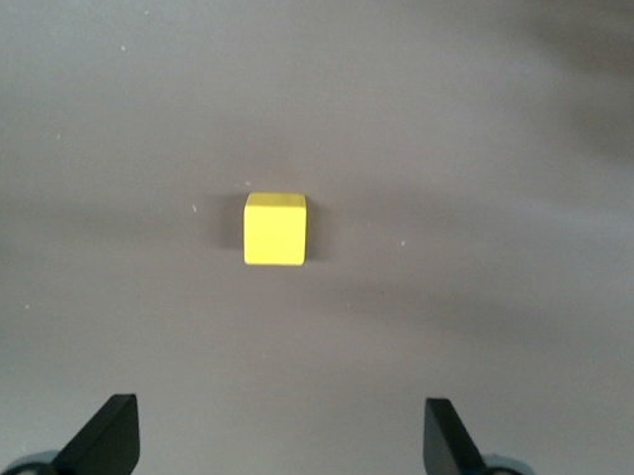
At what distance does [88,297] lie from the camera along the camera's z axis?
18.36 inches

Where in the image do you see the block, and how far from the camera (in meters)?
(275,229), 0.397 meters

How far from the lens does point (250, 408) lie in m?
0.511

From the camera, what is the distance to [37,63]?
15.65 inches

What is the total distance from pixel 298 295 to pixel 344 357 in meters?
0.083

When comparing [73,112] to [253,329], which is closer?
[73,112]

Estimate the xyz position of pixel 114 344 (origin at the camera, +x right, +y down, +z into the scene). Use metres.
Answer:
(-0.201, 0.106, 0.483)

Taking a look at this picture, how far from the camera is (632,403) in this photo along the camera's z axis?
518 millimetres

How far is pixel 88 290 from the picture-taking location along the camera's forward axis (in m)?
0.464

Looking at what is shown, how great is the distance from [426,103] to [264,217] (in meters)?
0.169

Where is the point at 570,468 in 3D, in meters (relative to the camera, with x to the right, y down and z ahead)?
(0.285, 0.259, 0.545)

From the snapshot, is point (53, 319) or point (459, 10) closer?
point (459, 10)

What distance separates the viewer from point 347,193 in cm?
43.8

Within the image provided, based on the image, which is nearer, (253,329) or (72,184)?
(72,184)

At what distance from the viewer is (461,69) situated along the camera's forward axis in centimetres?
40.5

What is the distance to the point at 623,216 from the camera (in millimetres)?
449

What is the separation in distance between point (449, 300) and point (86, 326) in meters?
0.355

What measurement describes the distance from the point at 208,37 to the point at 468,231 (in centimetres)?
28.3
